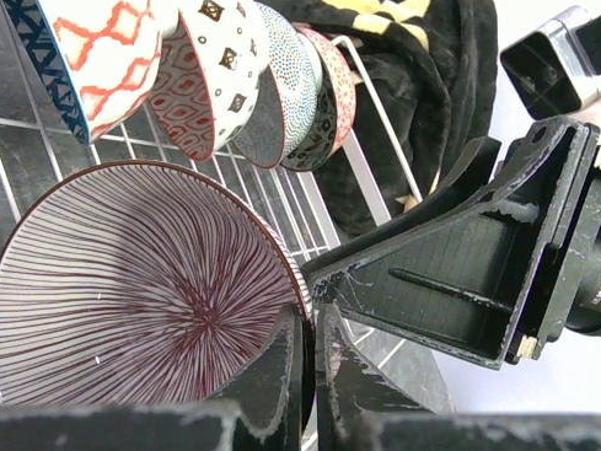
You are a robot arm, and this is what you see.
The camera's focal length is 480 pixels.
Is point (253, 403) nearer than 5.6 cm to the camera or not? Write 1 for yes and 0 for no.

0

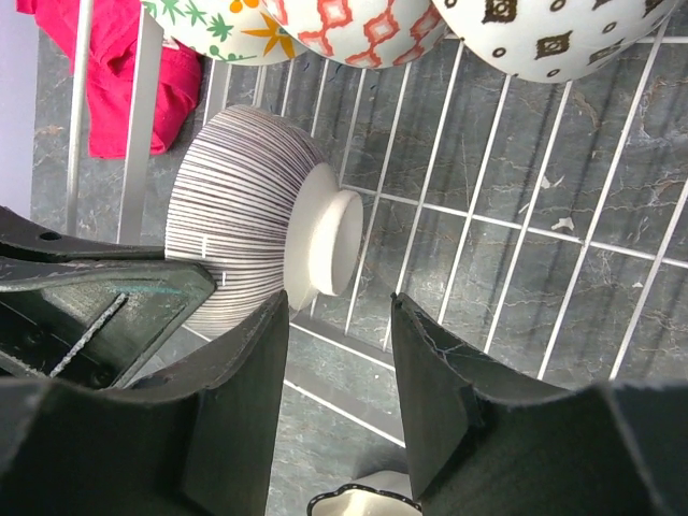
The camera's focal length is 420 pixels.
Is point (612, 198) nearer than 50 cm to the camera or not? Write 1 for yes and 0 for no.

1

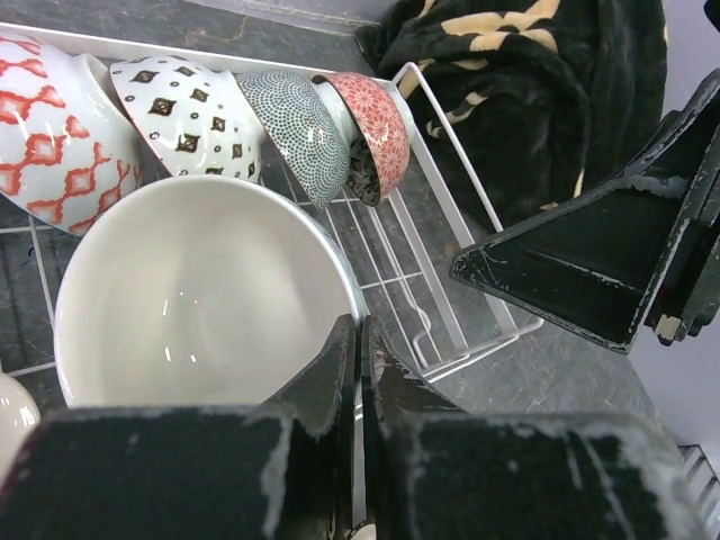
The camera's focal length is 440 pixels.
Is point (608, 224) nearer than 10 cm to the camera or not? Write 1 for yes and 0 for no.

0

